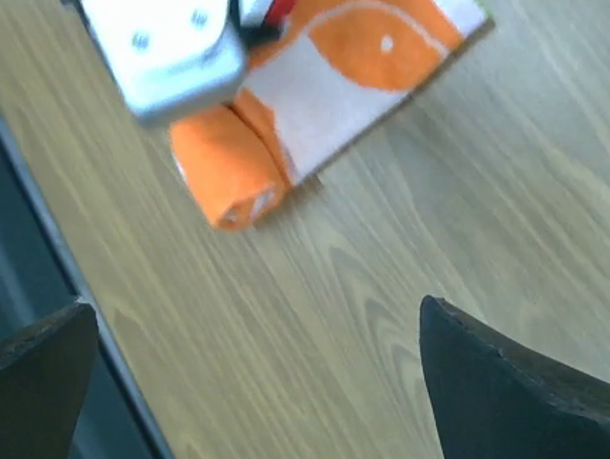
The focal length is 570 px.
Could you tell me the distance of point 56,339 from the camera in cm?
11.8

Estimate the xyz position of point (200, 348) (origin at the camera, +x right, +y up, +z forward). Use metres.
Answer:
(-0.070, -0.079, 0.372)

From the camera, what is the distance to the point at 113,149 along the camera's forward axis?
39.5 cm

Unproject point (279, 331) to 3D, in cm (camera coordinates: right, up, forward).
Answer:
(-1.6, -6.2, 34.5)

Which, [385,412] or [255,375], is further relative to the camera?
[255,375]

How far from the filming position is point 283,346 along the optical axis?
345 millimetres

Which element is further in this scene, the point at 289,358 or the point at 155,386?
the point at 155,386

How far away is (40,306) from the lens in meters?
0.437

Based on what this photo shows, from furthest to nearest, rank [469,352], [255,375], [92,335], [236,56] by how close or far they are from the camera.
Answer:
[255,375] > [236,56] > [92,335] > [469,352]

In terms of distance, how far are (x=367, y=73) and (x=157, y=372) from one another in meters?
0.244

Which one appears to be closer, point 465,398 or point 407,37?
point 465,398

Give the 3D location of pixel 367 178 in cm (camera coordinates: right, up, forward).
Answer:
(3.4, 2.8, 31.5)

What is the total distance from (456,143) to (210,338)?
0.196 meters

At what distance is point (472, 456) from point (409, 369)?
20.6 centimetres

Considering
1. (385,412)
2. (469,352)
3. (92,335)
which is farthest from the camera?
(385,412)

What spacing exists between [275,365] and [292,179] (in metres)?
0.115

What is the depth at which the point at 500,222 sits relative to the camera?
287 mm

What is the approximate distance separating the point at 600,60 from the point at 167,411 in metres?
0.332

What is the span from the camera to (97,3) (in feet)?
0.572

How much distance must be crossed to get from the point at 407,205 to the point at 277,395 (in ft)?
0.468

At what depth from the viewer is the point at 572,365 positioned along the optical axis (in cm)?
27.6

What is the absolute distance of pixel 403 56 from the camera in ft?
0.978

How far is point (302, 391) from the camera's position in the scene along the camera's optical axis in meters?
0.341
